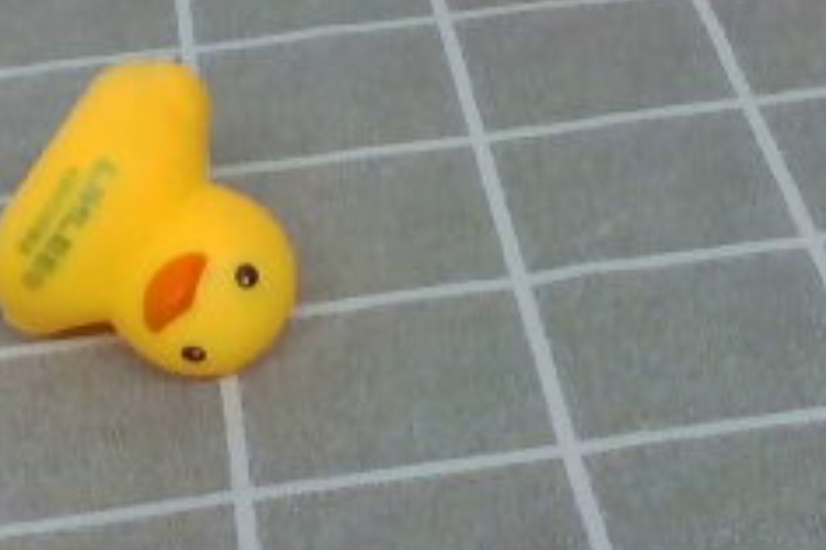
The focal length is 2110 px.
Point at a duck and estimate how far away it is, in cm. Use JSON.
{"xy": [117, 236], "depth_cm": 31.5}
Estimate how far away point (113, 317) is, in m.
0.33
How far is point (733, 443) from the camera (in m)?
0.32
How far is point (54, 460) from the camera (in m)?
0.32
